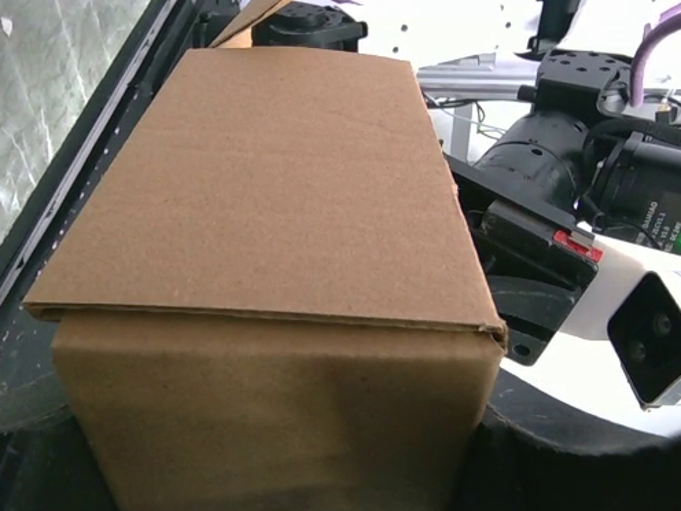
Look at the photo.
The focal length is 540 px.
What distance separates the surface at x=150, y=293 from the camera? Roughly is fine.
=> That's 7 centimeters.
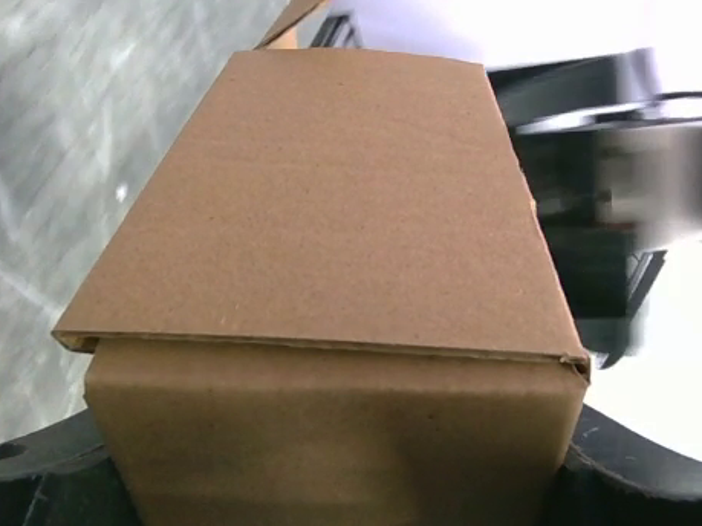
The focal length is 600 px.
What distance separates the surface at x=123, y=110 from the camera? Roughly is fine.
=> That's 38 centimeters.
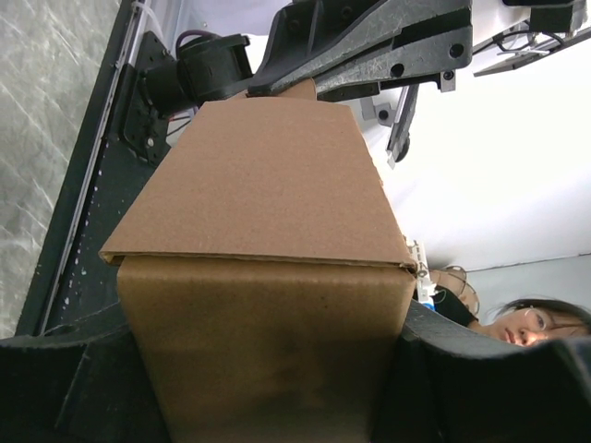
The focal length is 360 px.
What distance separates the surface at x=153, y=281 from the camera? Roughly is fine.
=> That's 7 centimeters.
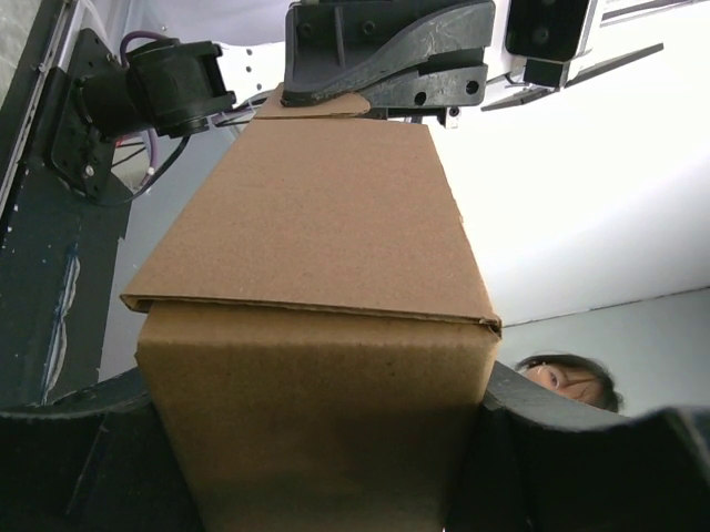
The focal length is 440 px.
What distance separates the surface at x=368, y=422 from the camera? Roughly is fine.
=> That's 7 centimeters.
